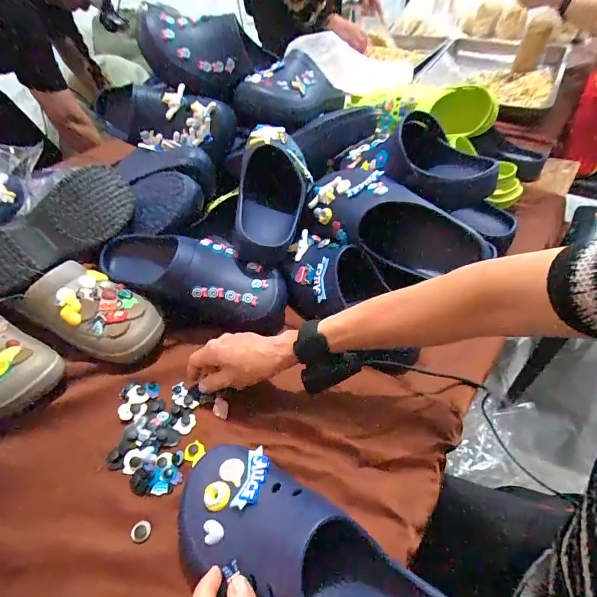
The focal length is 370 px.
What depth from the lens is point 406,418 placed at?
17.02 inches

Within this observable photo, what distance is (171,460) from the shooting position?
412 millimetres

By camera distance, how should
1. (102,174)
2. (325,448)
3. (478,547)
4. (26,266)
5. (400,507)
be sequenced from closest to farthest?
(400,507) < (325,448) < (478,547) < (26,266) < (102,174)

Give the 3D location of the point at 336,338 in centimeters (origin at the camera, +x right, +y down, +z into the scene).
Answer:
(4.0, 4.4, 37.7)

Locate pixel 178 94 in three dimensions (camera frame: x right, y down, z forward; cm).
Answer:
(-21.1, -35.6, 69.8)

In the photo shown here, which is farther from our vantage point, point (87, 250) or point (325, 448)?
point (87, 250)

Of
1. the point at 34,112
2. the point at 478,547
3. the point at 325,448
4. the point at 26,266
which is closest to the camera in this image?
the point at 325,448

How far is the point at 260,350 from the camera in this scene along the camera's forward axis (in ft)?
1.330

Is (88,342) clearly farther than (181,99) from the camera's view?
No

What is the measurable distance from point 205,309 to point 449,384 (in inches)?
13.54

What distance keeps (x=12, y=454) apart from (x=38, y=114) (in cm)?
133.9

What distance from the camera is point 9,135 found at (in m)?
1.377

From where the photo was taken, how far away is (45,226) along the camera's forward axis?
559mm

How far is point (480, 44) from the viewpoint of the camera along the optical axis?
59.52 inches

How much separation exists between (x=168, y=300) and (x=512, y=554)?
0.574 m

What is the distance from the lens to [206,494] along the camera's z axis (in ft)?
1.075

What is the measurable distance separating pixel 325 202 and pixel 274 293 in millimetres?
183

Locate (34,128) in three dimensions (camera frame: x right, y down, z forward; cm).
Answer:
(-92.1, -58.5, 138.6)

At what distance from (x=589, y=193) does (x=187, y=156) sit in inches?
47.77

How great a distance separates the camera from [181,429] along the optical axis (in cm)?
44.2

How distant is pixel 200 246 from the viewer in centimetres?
54.0

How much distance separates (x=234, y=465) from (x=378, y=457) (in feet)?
0.524

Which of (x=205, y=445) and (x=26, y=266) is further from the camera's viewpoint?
(x=26, y=266)
